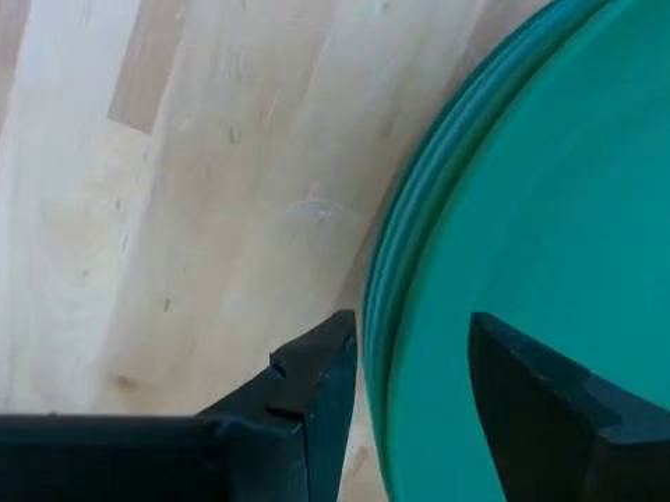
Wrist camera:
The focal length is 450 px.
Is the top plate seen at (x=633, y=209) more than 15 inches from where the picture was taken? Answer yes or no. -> no
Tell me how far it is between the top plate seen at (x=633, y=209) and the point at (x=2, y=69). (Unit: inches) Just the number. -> 8.6
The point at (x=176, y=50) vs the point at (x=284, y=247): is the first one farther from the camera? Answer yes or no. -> no
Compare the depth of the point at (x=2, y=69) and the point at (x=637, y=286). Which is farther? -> point at (x=637, y=286)
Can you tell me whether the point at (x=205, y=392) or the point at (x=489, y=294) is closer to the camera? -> point at (x=489, y=294)
